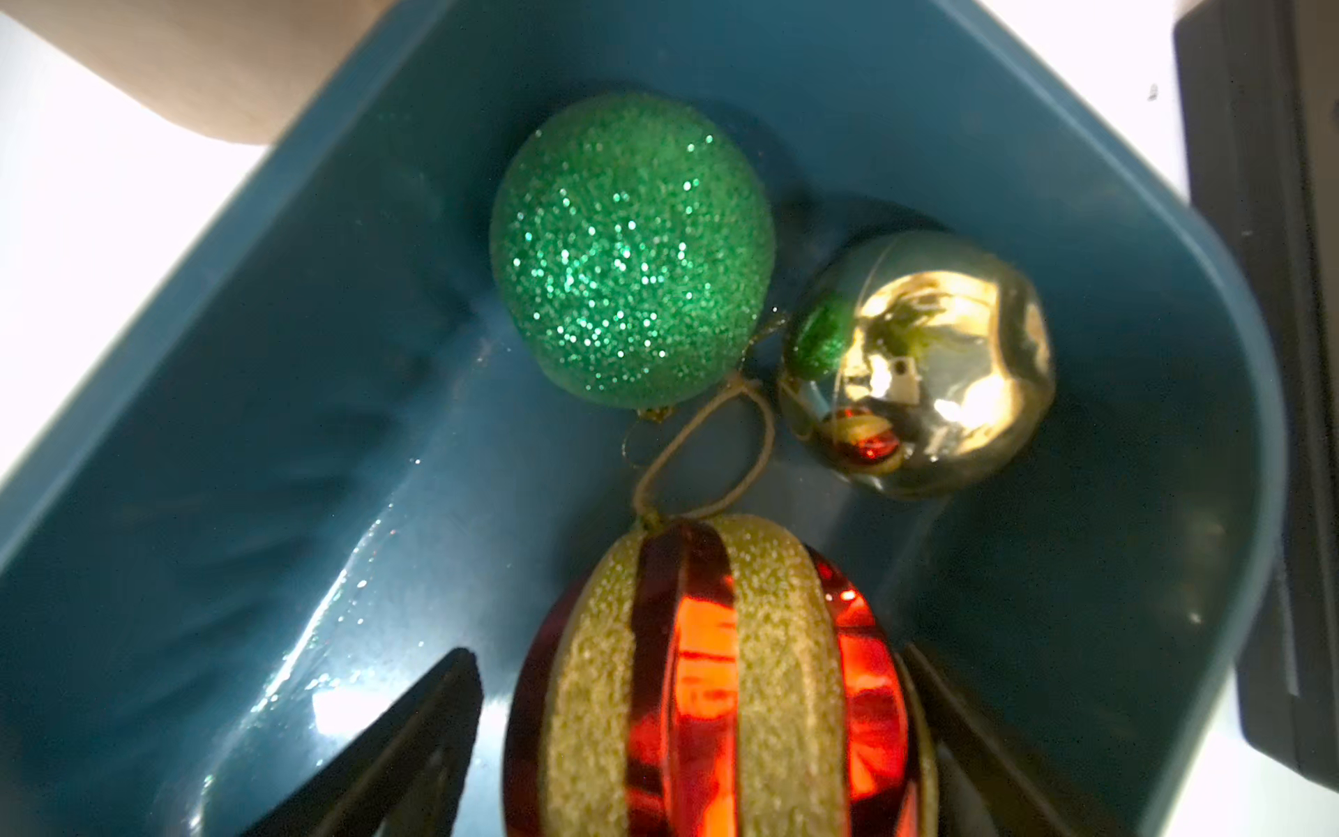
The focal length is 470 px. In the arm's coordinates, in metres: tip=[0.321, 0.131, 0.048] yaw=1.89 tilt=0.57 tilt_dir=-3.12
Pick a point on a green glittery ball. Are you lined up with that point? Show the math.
Green glittery ball: at (630, 250)
Going straight down, the gripper lands at: (681, 678)
Gap right in the image: about -0.013 m
Gap up in the image: about 0.078 m
Image right, in the arm's axes = (cos(yaw), sin(yaw)) = (cos(1.89), sin(1.89)) = (-0.314, 0.949)
Image up, in the arm's axes = (-sin(yaw), cos(yaw)) = (-0.949, -0.314)
Move = gap right * image right + gap up * image up = -0.013 * (-0.314, 0.949) + 0.078 * (-0.949, -0.314) = (-0.070, -0.037) m
Target = tip + move = (0.321, 0.131) + (-0.070, -0.037) = (0.251, 0.094) m
Distance to move = sqrt((-0.070)^2 + (-0.037)^2) = 0.079 m
Lined up (within 0.02 m)? 0.079 >= 0.02, so no
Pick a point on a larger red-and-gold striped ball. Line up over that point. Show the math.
Larger red-and-gold striped ball: at (710, 681)
Going straight down, the gripper lands at: (681, 678)
Gap right in the image: about -0.001 m
Gap up in the image: about 0.011 m
Image right, in the arm's axes = (cos(yaw), sin(yaw)) = (cos(1.89), sin(1.89)) = (-0.314, 0.949)
Image up, in the arm's axes = (-sin(yaw), cos(yaw)) = (-0.949, -0.314)
Move = gap right * image right + gap up * image up = -0.001 * (-0.314, 0.949) + 0.011 * (-0.949, -0.314) = (-0.010, -0.004) m
Target = tip + move = (0.321, 0.131) + (-0.010, -0.004) = (0.311, 0.127) m
Distance to move = sqrt((-0.010)^2 + (-0.004)^2) = 0.011 m
Lined up already (within 0.02 m)? 0.011 < 0.02, so yes
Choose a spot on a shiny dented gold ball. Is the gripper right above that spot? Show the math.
Shiny dented gold ball: at (921, 363)
Going straight down, the gripper lands at: (681, 678)
Gap right in the image: about 0.049 m
Gap up in the image: about 0.061 m
Image right, in the arm's axes = (cos(yaw), sin(yaw)) = (cos(1.89), sin(1.89)) = (-0.314, 0.949)
Image up, in the arm's axes = (-sin(yaw), cos(yaw)) = (-0.949, -0.314)
Move = gap right * image right + gap up * image up = 0.049 * (-0.314, 0.949) + 0.061 * (-0.949, -0.314) = (-0.073, 0.027) m
Target = tip + move = (0.321, 0.131) + (-0.073, 0.027) = (0.248, 0.158) m
Distance to move = sqrt((-0.073)^2 + 0.027^2) = 0.078 m
Lined up (within 0.02 m)? 0.078 >= 0.02, so no
